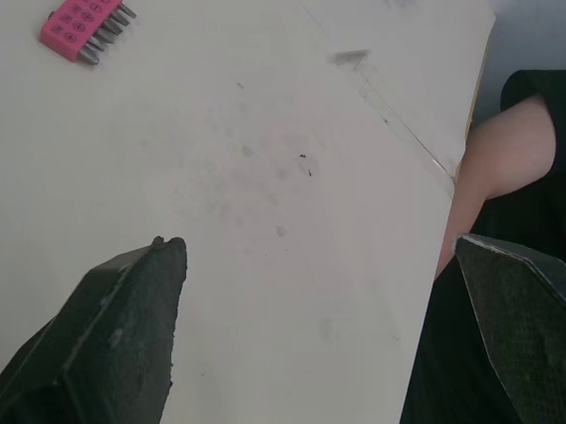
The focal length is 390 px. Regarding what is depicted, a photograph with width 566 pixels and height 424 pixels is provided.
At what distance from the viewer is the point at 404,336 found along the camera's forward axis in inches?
9.51

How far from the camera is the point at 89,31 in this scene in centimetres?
17.6

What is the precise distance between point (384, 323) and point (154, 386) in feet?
0.601

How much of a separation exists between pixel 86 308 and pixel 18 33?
0.526 ft

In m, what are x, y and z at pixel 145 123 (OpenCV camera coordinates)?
(-0.065, -0.042, 0.189)

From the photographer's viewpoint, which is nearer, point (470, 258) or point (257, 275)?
point (470, 258)

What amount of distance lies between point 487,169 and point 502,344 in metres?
0.395

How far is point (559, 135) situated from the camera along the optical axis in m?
0.424

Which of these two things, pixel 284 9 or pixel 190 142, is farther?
pixel 284 9

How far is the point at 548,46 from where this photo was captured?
0.567 metres

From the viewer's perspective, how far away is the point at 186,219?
18.6 centimetres

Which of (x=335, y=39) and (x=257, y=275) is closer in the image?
(x=257, y=275)

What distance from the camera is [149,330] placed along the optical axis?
0.248 feet

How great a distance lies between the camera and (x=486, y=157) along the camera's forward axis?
42.7 cm

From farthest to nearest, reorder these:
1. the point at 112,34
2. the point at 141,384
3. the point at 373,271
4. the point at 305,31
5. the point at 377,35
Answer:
the point at 377,35 > the point at 305,31 > the point at 373,271 > the point at 112,34 > the point at 141,384

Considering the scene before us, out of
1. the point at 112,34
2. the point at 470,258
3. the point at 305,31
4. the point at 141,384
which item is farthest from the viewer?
the point at 305,31

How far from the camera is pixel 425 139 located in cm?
34.2

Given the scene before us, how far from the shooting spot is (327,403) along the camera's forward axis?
0.630 feet

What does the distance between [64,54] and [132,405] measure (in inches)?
6.42

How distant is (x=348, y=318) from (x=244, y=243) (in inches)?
2.91

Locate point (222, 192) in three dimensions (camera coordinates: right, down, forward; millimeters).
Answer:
(-31, -10, 202)

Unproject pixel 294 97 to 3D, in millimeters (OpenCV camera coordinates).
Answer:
(8, -75, 258)
